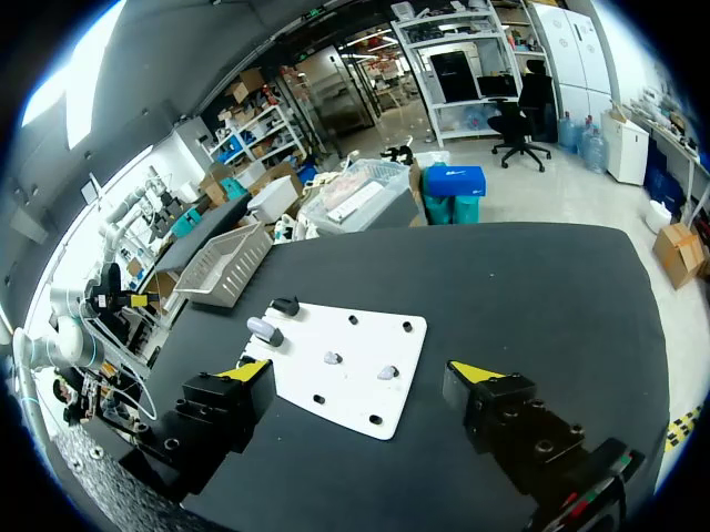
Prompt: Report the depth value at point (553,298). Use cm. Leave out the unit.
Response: 23

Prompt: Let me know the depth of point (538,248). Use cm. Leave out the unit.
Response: 28

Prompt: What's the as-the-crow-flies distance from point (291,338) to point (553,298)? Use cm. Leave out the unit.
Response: 39

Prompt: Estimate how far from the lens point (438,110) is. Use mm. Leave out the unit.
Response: 2279

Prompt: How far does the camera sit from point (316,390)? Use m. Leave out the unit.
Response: 0.28

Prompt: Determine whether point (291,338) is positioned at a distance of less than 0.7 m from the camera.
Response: Yes

